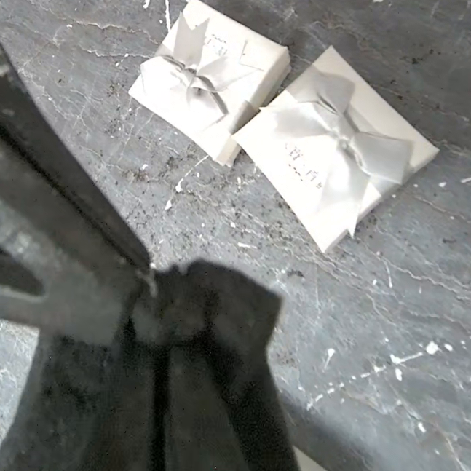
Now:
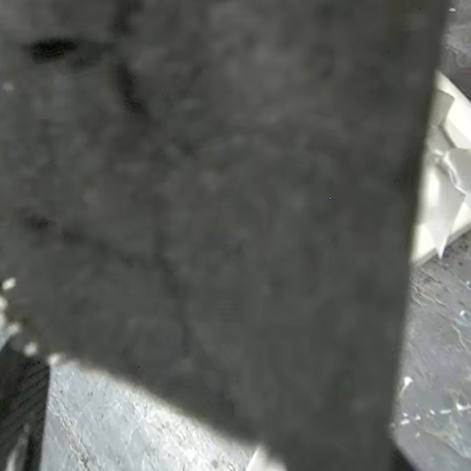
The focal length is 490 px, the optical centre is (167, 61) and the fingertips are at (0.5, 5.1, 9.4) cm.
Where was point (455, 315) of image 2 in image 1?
[368, 285]
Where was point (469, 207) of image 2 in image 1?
[374, 187]
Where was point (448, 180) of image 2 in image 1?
[355, 163]
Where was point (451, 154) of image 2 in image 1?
[356, 139]
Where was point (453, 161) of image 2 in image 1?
[358, 145]
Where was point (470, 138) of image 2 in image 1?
[371, 121]
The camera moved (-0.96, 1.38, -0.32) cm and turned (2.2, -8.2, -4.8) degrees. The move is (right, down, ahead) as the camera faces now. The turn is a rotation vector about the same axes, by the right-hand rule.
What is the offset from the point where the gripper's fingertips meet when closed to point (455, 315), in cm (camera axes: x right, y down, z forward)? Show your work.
Same point in image 1: (368, 285)
Lens distortion: small
Without the rotation = (368, 285) rotated by (-2.2, 8.2, 4.8) degrees = (438, 346)
Shift in y = 346 - 315 = 31 px
Pixels from centre = 346 - 61 = 285 px
Depth = (focal length * move down - pixels from centre * move ahead) / shift = (490 * 1.38 - 285 * (-0.32)) / 31 = (676.2 - (-91.2)) / 31 = 767.4 / 31 = 24.8 cm
Right of the camera ≈ 14.7 cm
Down from the camera ≈ 12.0 cm
From the fingertips = (right, down, depth) - fingertips = (14.7, 12.0, 24.8) - (0.5, 5.1, 9.4) = (14.2, 6.9, 15.4) cm
If I closed now, would that point be between the fingertips? no
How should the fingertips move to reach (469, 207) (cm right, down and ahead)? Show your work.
Same point in image 1: (374, 187)
Lens distortion: small
Without the rotation = (374, 187) rotated by (-2.2, 8.2, 4.8) degrees = (452, 239)
Shift in y = 239 - 207 = 32 px
Pixels from centre = 239 - 61 = 178 px
Depth = (focal length * move down - pixels from centre * move ahead) / shift = (490 * 1.38 - 178 * (-0.32)) / 32 = (676.2 - (-56.96)) / 32 = 733.16 / 32 = 22.9 cm
Right of the camera ≈ 14.2 cm
Down from the camera ≈ 6.4 cm
From the fingertips = (right, down, depth) - fingertips = (14.2, 6.4, 22.9) - (0.5, 5.1, 9.4) = (13.7, 1.3, 13.5) cm
If I closed now, would that point be between the fingertips? no
